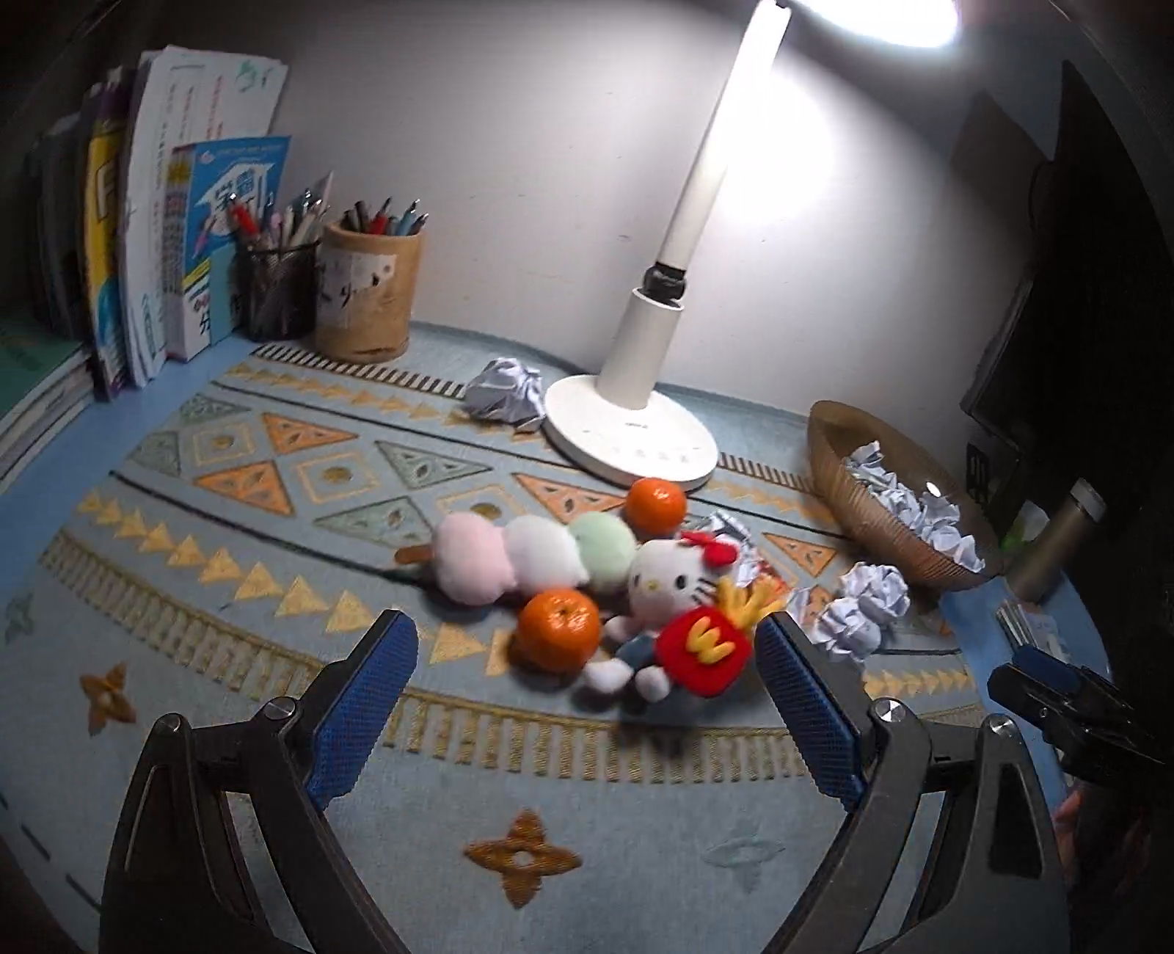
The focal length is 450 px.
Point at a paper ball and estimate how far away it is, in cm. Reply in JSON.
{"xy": [507, 390], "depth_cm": 32.3}
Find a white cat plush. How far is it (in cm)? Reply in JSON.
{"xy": [661, 595], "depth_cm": 19.9}
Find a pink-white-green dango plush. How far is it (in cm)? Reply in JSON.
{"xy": [529, 558], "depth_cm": 22.1}
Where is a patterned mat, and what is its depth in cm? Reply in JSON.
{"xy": [294, 514], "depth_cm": 22.2}
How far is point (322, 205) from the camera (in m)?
0.326
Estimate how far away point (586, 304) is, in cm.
42.0
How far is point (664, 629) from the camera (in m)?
0.189
